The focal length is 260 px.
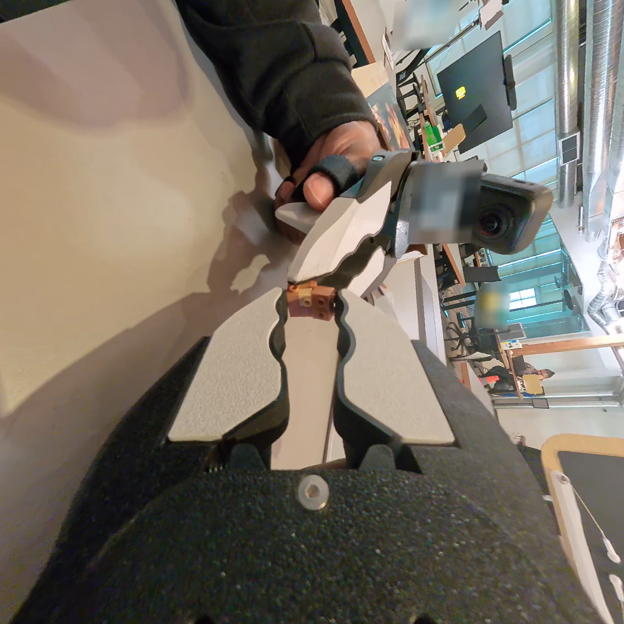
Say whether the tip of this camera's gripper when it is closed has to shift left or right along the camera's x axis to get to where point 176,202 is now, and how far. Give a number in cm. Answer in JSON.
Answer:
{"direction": "left", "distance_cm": 9.0}

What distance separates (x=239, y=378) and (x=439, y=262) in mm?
2884

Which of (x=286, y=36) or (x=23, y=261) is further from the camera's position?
(x=286, y=36)

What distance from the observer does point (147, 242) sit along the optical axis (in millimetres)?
154

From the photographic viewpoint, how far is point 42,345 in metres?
0.11

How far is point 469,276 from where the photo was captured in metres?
2.88

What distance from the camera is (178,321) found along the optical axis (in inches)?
6.22

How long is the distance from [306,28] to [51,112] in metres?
0.19

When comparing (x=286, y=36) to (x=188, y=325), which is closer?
(x=188, y=325)

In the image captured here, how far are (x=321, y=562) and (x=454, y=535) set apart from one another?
0.02 meters

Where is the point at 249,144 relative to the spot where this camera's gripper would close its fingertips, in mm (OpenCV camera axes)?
(-59, -150, 105)

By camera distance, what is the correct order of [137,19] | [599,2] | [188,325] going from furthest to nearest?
[599,2]
[137,19]
[188,325]

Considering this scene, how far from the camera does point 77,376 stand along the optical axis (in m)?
0.12

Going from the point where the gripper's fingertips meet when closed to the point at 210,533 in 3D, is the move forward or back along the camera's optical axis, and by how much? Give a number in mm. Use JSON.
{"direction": "back", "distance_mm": 100}

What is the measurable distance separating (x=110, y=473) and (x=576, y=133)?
25.435 feet

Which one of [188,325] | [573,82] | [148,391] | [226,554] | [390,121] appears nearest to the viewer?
[226,554]

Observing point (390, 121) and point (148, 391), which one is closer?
point (148, 391)

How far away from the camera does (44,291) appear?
4.51 inches

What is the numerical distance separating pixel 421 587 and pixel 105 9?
303 millimetres

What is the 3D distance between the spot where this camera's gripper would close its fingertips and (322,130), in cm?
15.6

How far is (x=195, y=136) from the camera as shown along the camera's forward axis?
200mm

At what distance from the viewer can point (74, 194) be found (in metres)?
0.13

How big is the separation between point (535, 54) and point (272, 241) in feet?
24.11

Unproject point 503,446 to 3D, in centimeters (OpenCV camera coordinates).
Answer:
(4.5, 3.2, 6.2)

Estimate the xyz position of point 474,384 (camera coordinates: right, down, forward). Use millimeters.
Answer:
(1018, 456, 1645)

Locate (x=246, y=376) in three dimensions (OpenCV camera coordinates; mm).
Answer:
(-20, 19, 79)

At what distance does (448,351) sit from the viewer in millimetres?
4427
